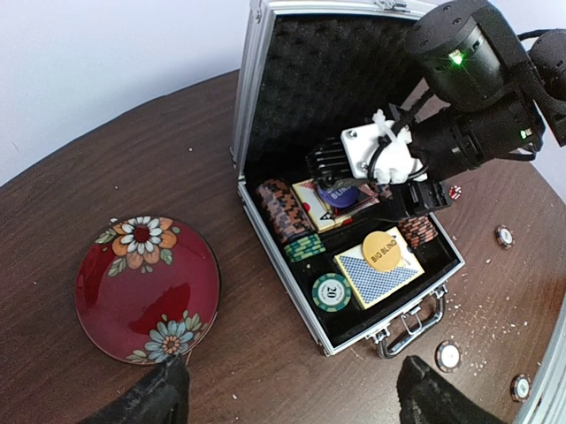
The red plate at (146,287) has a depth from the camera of 27.4 cm.
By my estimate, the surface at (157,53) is 36.2 cm from the camera.
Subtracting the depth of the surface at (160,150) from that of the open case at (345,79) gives -10.8 cm.
